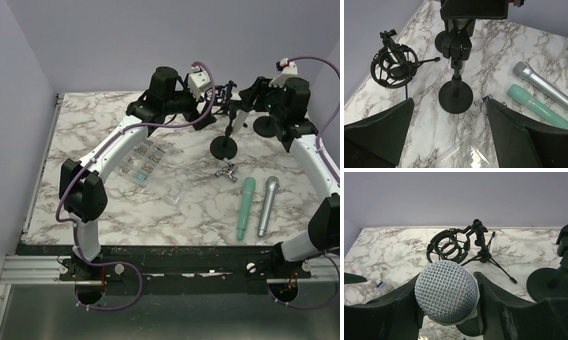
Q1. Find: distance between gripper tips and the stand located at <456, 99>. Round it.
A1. The fingertips are 0.28 m from the stand located at <456, 99>.

